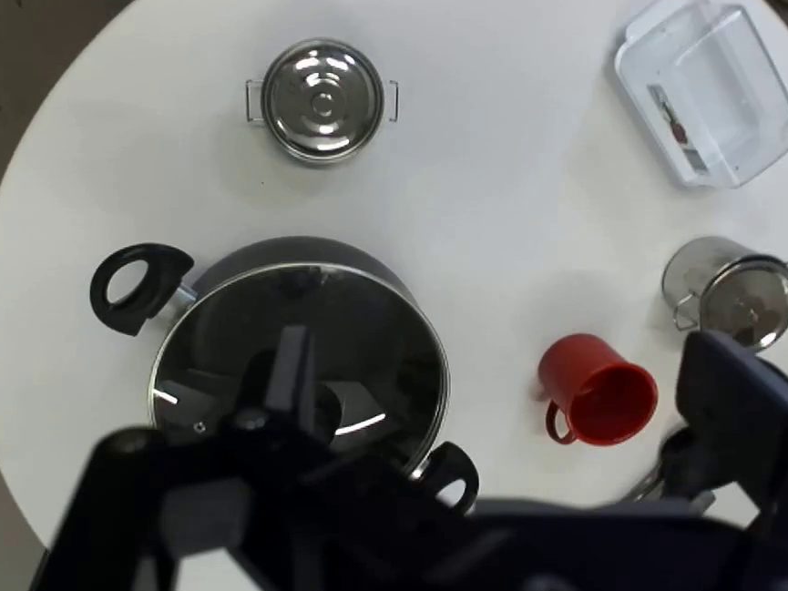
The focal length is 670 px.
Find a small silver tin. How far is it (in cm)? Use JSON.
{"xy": [322, 105], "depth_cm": 55.0}
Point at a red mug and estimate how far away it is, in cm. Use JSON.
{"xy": [588, 391], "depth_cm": 66.5}
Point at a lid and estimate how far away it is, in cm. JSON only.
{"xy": [341, 323], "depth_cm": 60.9}
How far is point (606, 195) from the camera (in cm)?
65.5
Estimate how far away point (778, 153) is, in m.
0.58
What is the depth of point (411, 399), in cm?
61.8
